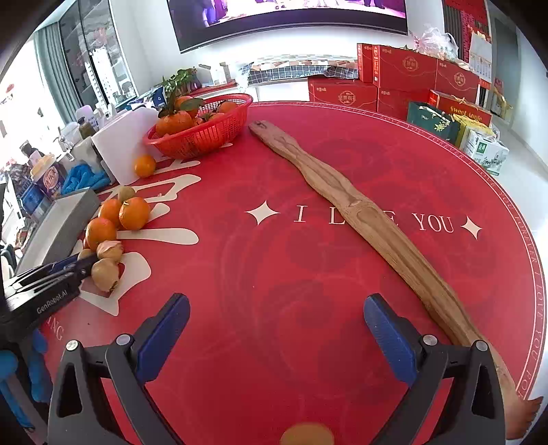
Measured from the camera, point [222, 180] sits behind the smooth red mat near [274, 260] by 7.1 centimeters.
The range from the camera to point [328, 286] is 12.7 centimeters.
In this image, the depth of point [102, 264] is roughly 13.6 centimeters.
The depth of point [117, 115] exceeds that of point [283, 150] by 7.0 centimeters.
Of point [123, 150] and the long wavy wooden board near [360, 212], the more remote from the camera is point [123, 150].
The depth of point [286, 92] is 125.5 centimeters.
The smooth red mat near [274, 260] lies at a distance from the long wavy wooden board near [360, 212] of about 7.3 centimeters.
